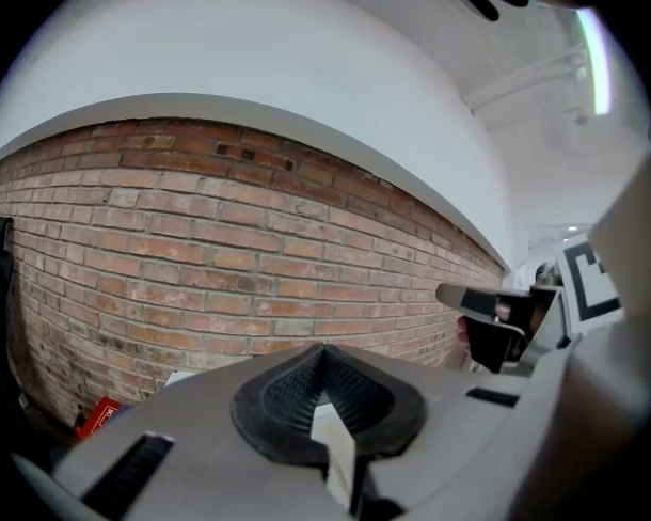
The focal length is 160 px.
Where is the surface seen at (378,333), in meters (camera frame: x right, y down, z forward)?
(0.207, 0.286, 0.580)

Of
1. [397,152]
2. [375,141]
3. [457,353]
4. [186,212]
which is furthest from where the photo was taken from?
[457,353]

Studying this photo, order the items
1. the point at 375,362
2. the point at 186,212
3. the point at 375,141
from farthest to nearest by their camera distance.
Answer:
the point at 375,141
the point at 186,212
the point at 375,362

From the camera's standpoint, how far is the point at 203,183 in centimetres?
33.9

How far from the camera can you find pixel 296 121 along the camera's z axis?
0.312 m

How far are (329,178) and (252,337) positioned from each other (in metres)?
0.527

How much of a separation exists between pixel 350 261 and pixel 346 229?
105mm

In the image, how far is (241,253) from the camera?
15.21 inches

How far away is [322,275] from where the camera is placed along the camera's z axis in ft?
1.571

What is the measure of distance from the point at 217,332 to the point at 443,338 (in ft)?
3.871

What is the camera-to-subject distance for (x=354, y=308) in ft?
1.738

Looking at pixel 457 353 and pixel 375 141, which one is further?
pixel 457 353

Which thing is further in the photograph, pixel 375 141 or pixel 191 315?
pixel 375 141

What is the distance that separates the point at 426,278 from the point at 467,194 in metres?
0.471

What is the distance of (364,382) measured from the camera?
6.6cm

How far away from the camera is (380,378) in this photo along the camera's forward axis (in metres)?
0.062

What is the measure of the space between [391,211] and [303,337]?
549 millimetres

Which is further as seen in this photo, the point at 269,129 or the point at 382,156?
the point at 382,156

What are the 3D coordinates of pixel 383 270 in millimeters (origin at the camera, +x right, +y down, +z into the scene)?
(216, 37, 579)

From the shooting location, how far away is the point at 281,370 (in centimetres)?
6.9

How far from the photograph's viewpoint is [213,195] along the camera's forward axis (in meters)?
0.353

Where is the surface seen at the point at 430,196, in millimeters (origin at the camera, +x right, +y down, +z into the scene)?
(412, -251, 547)

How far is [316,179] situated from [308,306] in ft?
1.264
